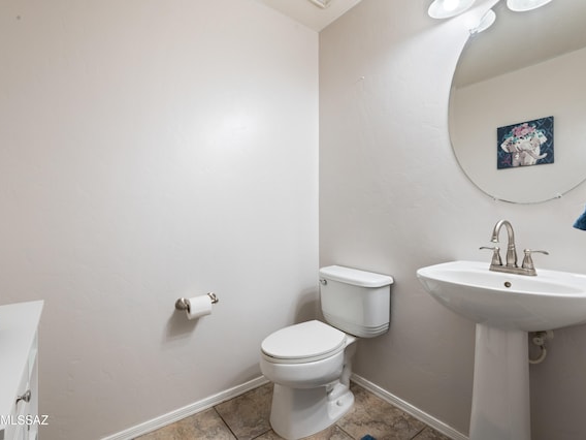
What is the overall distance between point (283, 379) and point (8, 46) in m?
1.73

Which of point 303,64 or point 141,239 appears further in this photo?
point 303,64

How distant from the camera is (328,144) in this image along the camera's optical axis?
6.45 ft

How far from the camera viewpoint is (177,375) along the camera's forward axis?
4.96 feet

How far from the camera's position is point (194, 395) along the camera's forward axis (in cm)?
156

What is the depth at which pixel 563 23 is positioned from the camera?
109 centimetres

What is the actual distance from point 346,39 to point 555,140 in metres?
1.28

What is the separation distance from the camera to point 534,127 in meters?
1.13

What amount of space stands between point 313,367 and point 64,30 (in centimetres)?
178

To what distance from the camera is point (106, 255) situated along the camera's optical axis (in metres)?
1.32

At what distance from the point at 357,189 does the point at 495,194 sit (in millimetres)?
718

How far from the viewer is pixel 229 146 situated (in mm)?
1651

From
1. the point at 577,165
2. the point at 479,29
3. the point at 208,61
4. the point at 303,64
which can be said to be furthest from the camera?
the point at 303,64

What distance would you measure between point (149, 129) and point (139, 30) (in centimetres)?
46

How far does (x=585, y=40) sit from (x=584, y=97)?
205 millimetres

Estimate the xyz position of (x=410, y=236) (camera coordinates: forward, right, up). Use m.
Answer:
(1.52, 0.60, -0.08)

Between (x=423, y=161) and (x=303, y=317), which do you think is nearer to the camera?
(x=423, y=161)

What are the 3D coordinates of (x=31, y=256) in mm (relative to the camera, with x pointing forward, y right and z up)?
(1168, -1052, -147)

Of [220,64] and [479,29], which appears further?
[220,64]

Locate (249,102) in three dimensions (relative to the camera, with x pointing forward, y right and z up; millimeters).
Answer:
(1722, -259, 689)

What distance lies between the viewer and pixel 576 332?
3.50ft

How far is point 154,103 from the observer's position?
1.42 metres

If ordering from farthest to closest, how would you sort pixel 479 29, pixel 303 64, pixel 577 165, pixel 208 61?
pixel 303 64 → pixel 208 61 → pixel 479 29 → pixel 577 165
